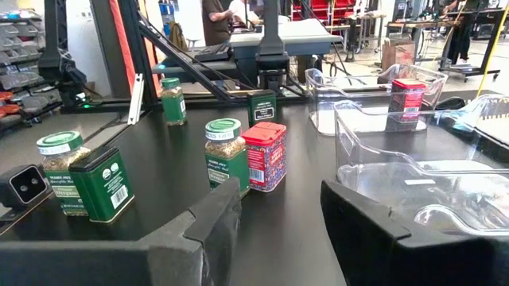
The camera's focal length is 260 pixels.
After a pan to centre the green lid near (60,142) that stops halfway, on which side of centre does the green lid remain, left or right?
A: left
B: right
A
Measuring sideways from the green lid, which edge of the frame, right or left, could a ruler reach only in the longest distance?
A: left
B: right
B
